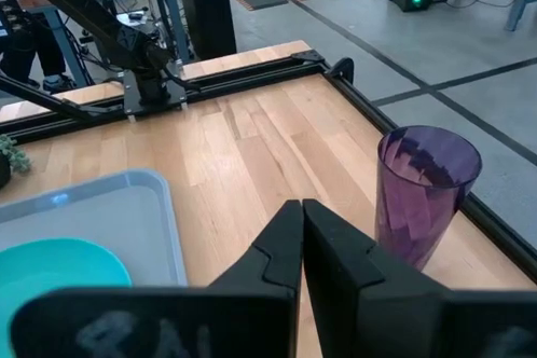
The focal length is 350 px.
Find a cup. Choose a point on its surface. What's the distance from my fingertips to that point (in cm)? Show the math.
Where the fingertips would meet: at (298, 222), depth: about 10.9 cm
Cup: at (426, 190), depth: about 30.1 cm
Ahead = object depth - fingertip depth = 30.1 - 10.9 = 19.2 cm
Right of the fingertips: about 13.0 cm
Down from the fingertips: about 0.5 cm
Total distance = sqrt(ahead^2 + right^2 + down^2) = sqrt(19.2^2 + 13.0^2 + 0.5^2) = 23.2 cm
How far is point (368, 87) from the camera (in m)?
2.375
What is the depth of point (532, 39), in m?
2.762
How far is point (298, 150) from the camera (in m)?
0.599
